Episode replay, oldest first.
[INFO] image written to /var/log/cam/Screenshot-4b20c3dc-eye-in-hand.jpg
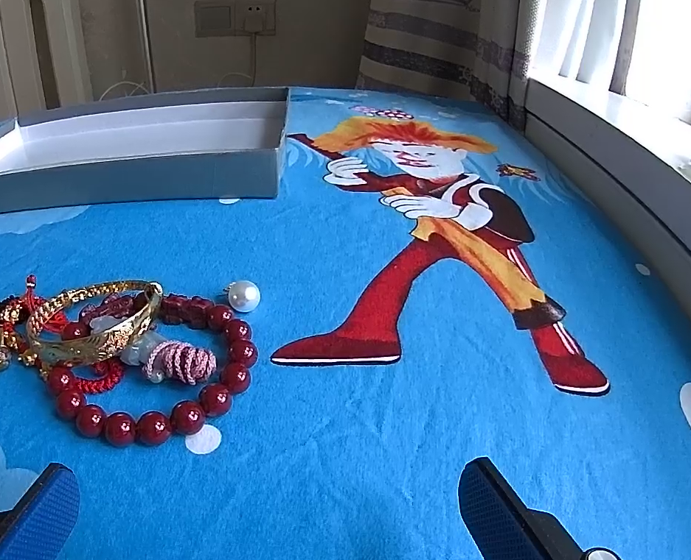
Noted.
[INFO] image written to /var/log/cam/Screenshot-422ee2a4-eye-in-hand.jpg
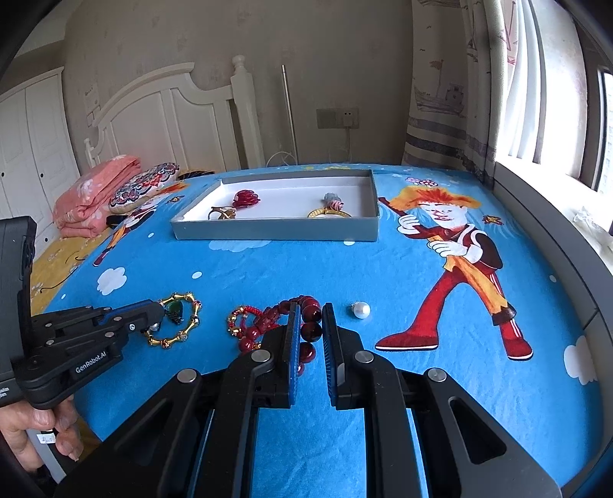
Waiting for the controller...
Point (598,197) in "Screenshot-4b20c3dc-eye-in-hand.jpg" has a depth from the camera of 342 millimetres.
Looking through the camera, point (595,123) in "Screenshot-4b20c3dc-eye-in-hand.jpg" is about 336 millimetres away.
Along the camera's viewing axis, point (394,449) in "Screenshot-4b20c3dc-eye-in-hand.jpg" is 149 millimetres out.
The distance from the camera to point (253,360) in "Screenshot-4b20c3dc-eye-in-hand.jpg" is 167 millimetres.
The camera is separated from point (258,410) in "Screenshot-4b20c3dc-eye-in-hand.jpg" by 156 millimetres.
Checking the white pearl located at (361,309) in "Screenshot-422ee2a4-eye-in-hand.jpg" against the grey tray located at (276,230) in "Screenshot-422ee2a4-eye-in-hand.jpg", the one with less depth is the white pearl.
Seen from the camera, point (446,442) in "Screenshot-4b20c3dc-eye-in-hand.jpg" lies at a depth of 153 millimetres.
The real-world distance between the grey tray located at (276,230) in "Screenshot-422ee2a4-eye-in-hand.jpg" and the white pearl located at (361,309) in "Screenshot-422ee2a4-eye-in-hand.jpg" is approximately 147 millimetres.
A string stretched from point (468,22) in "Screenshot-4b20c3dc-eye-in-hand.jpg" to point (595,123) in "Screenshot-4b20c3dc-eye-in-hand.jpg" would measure 391 millimetres.
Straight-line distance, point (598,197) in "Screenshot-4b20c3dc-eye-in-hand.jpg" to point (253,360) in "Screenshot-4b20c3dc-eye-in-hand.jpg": 325 millimetres.
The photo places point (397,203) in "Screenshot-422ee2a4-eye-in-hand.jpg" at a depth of 341 millimetres.
